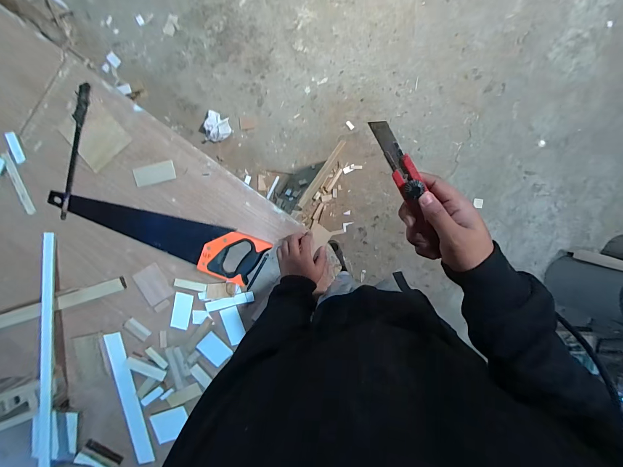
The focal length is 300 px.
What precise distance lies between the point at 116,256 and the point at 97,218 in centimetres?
10.2

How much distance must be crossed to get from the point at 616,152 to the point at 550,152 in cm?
29.7

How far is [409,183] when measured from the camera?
329 millimetres

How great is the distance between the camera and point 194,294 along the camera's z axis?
73.0 cm

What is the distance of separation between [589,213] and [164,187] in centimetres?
182.8

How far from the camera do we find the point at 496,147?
1.394 m

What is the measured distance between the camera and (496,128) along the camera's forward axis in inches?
55.00

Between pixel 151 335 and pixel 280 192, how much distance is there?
870 mm

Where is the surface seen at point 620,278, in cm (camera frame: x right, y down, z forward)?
(114.6, 16.8, 110.4)

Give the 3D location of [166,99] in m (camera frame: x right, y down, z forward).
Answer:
(-0.702, -0.645, 1.435)

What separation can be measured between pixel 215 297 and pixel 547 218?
5.105ft

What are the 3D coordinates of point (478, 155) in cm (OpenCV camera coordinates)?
(78.5, -36.4, 139.3)

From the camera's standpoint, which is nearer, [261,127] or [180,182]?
[180,182]

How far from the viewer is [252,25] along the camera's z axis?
1388 millimetres

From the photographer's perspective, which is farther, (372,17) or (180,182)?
(372,17)

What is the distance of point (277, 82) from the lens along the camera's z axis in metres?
1.404

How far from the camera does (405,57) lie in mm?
1382

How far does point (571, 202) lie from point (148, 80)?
2125 mm

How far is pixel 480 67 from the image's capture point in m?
1.365

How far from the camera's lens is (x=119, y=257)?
733 millimetres

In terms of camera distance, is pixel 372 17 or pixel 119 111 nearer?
pixel 119 111
